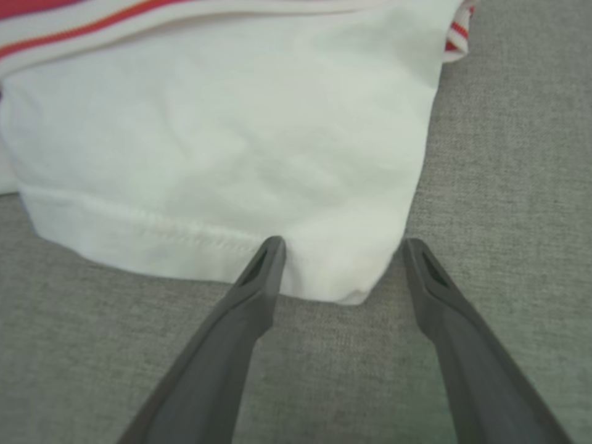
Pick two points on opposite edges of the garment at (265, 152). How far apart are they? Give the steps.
True size ~ 12.4 cm
Opposite edges: (8, 152), (423, 152)
Size in the image = 423 - 8 = 415 px
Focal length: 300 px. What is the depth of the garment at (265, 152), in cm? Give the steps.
Distance from the camera = focal length * true size / size in the image = 300 * 12.4 / 415 = 9.0 cm
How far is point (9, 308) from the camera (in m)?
0.100
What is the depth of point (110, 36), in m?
0.086
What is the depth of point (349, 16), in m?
0.103
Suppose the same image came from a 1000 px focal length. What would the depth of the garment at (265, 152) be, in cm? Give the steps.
Distance from the camera = focal length * true size / size in the image = 1000 * 12.4 / 415 = 29.9 cm
